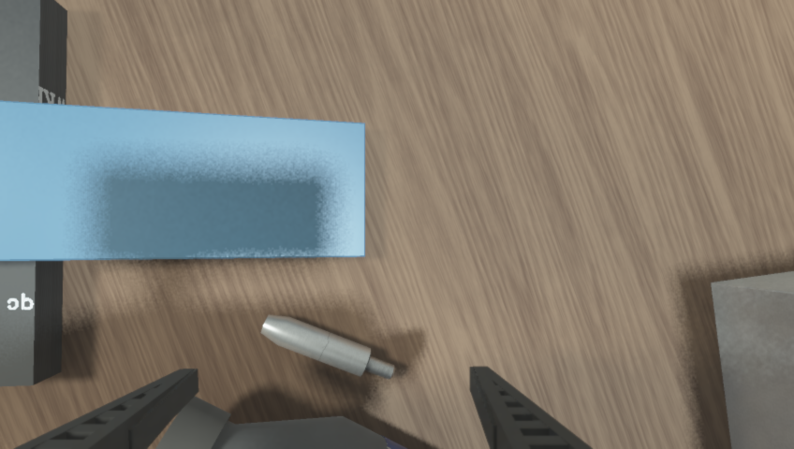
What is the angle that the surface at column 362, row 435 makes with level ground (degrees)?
Around 86°
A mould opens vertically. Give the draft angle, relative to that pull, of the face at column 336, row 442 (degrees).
Around 20°
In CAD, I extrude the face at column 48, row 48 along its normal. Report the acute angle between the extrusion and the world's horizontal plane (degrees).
Around 0°
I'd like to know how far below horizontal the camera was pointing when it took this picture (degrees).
Around 83°
